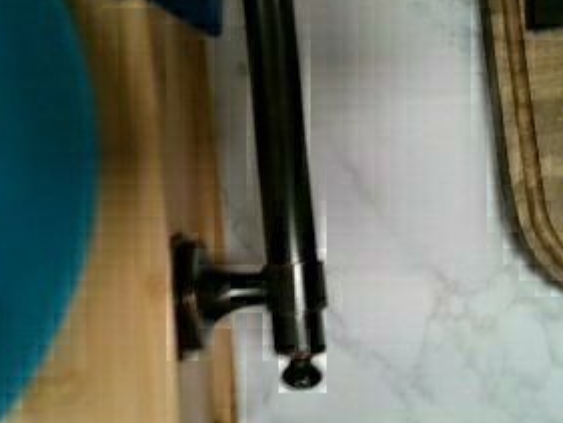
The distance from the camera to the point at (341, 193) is 0.334 metres.
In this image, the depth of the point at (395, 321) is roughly 0.329 metres.
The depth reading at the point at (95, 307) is 0.205 metres.
